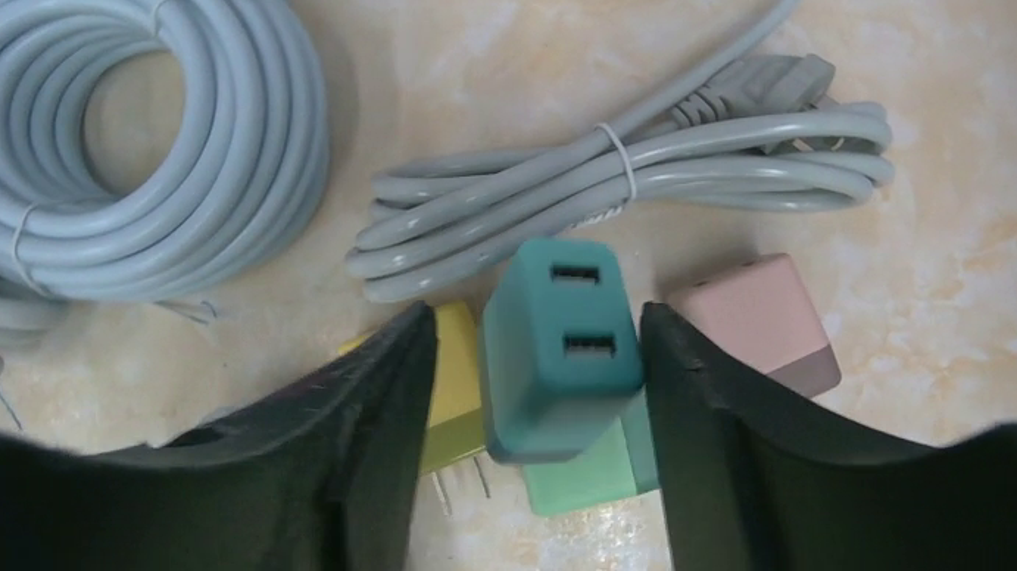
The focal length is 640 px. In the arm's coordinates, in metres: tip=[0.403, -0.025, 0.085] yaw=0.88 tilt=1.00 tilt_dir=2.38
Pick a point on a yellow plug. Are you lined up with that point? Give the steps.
Yellow plug: pixel (452, 431)
Going straight down, the gripper lands at: (542, 309)
Error right in the image ≈ -0.023 m
Error up in the image ≈ -0.036 m
Image right, in the arm's axes = (cos(yaw), sin(yaw)) = (cos(0.88), sin(0.88)) = (0.637, 0.771)
Image up, in the arm's axes = (-sin(yaw), cos(yaw)) = (-0.771, 0.637)
Move = error right * image right + error up * image up = -0.023 * (0.637, 0.771) + (-0.036) * (-0.771, 0.637) = (0.013, -0.041) m
Target = tip + move = (0.403, -0.025) + (0.013, -0.041) = (0.416, -0.066) m
Distance to move = sqrt(0.013^2 + (-0.041)^2) = 0.043 m
Lined up (within 0.02 m)? 0.043 >= 0.02, so no
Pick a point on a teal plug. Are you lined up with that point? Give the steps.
Teal plug: pixel (561, 358)
Going straight down, the gripper lands at: (542, 309)
Error right in the image ≈ 0.001 m
Error up in the image ≈ -0.009 m
Image right, in the arm's axes = (cos(yaw), sin(yaw)) = (cos(0.88), sin(0.88)) = (0.637, 0.771)
Image up, in the arm's axes = (-sin(yaw), cos(yaw)) = (-0.771, 0.637)
Move = error right * image right + error up * image up = 0.001 * (0.637, 0.771) + (-0.009) * (-0.771, 0.637) = (0.008, -0.005) m
Target = tip + move = (0.403, -0.025) + (0.008, -0.005) = (0.411, -0.030) m
Distance to move = sqrt(0.008^2 + (-0.005)^2) = 0.009 m
Lined up (within 0.02 m)? 0.009 < 0.02, so yes
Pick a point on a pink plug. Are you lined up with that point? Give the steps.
Pink plug: pixel (748, 306)
Going straight down, the gripper lands at: (542, 309)
Error right in the image ≈ 0.068 m
Error up in the image ≈ 0.001 m
Image right, in the arm's axes = (cos(yaw), sin(yaw)) = (cos(0.88), sin(0.88)) = (0.637, 0.771)
Image up, in the arm's axes = (-sin(yaw), cos(yaw)) = (-0.771, 0.637)
Move = error right * image right + error up * image up = 0.068 * (0.637, 0.771) + 0.001 * (-0.771, 0.637) = (0.043, 0.053) m
Target = tip + move = (0.403, -0.025) + (0.043, 0.053) = (0.446, 0.028) m
Distance to move = sqrt(0.043^2 + 0.053^2) = 0.068 m
Lined up (within 0.02 m)? 0.068 >= 0.02, so no
